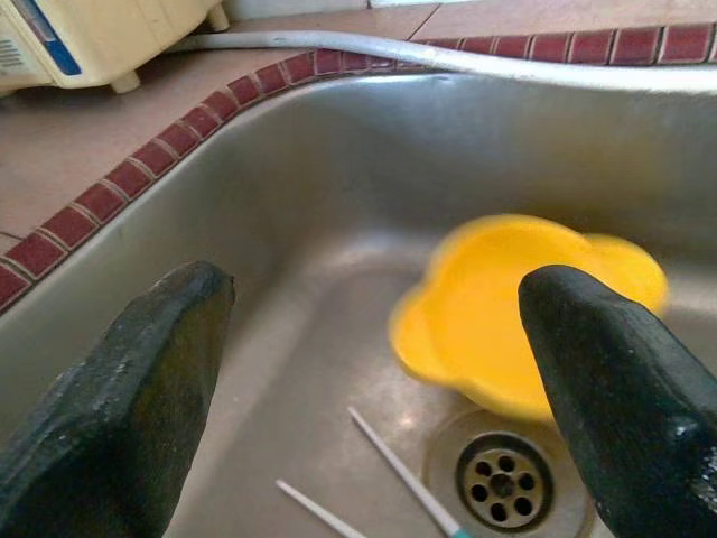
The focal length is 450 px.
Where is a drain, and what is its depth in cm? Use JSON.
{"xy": [504, 482], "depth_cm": 24.3}
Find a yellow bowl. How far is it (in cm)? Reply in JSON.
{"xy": [459, 336], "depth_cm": 23.8}
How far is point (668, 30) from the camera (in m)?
0.215
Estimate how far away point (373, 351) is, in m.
0.302
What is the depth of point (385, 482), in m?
0.251
